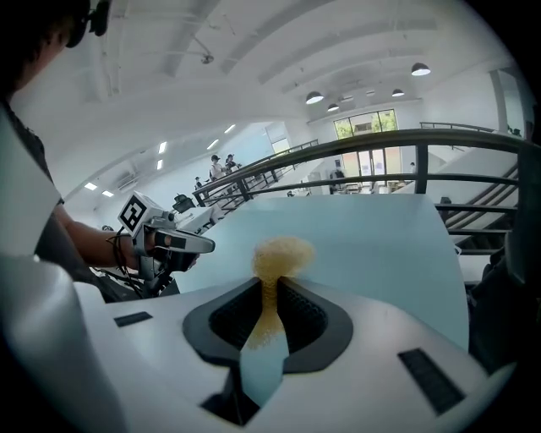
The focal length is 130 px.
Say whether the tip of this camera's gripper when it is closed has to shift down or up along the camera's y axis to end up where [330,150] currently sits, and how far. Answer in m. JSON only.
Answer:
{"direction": "up", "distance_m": 0.418}

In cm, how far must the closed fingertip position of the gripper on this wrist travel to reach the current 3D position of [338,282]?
27.6

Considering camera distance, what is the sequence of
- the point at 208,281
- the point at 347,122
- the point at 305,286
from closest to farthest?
the point at 305,286, the point at 208,281, the point at 347,122

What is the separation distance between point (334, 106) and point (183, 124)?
6.242m

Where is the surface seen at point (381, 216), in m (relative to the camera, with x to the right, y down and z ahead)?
(0.426, 0.002, 0.385)

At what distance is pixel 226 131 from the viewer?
4984mm

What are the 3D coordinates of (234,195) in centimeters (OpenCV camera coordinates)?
(-40.8, -24.2, 151.0)

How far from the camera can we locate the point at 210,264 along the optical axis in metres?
0.543

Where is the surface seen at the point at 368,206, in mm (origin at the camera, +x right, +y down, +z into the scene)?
(428, -38, 462)

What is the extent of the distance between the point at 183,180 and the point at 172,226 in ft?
19.429

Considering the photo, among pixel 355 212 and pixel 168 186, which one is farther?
pixel 168 186

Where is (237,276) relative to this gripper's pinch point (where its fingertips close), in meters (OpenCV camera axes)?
(-0.104, 0.167, 0.317)

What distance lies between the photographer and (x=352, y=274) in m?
0.275

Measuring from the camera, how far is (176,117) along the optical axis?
1918 mm

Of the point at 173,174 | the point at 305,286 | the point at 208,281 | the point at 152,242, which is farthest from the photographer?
the point at 173,174

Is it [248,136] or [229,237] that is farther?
[248,136]

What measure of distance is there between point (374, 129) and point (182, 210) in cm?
840.6

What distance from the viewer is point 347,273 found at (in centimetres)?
28.5

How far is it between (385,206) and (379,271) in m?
0.315

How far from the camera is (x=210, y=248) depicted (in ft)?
0.727

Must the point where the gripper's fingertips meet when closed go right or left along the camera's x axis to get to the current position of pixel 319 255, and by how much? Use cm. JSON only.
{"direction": "right", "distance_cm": 16.7}

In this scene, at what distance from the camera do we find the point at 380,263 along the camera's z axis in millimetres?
258

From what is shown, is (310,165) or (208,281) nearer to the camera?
(208,281)

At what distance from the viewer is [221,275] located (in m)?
0.455

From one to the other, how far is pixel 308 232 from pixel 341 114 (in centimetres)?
760.8

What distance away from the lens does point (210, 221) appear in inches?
63.86

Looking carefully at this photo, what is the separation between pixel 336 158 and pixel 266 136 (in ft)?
13.452
